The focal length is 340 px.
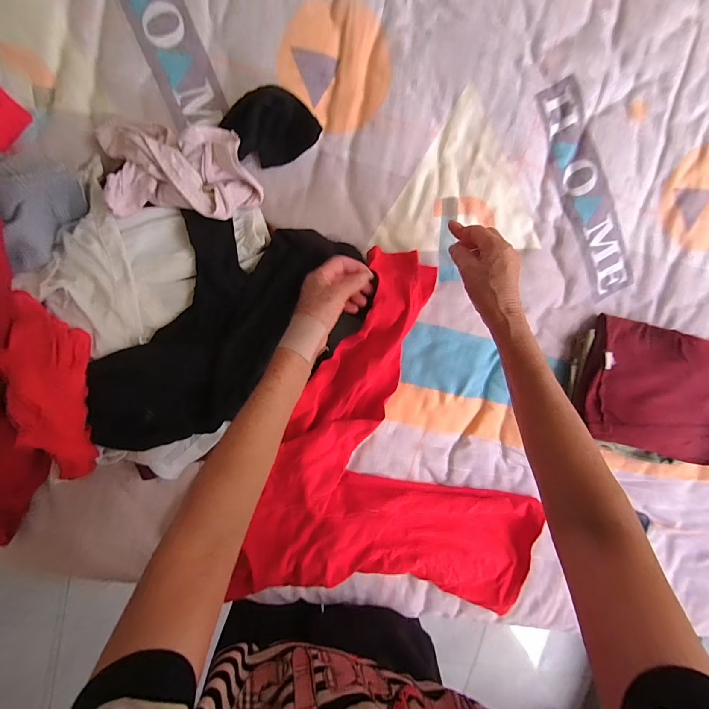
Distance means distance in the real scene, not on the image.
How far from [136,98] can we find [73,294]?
252mm

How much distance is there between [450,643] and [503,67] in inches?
69.36

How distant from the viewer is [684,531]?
1.883ft

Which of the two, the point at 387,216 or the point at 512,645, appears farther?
the point at 512,645

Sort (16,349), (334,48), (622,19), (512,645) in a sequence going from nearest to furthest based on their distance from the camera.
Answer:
(16,349) → (334,48) → (622,19) → (512,645)

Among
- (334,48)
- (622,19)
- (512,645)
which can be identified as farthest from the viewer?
(512,645)

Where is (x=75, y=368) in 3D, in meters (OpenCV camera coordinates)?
(-0.311, 0.015, 0.374)

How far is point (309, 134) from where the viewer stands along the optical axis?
0.409 m

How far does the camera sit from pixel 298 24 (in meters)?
0.416

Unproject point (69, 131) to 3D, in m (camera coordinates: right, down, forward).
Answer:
(-0.350, -0.274, 0.412)

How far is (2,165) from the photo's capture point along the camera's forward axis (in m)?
0.373

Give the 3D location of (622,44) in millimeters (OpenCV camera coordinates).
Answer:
(377, -437, 473)

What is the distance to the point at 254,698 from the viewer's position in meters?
0.226

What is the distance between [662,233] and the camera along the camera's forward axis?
51.4 centimetres

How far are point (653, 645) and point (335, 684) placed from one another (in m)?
0.194

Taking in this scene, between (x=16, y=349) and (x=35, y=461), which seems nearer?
(x=16, y=349)

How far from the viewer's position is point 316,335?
0.349m

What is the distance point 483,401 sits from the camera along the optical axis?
522 millimetres

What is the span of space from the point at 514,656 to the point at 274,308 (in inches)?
62.19

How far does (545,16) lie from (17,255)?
2.375 ft

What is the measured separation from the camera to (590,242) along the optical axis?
1.626ft

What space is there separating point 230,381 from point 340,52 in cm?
44.0
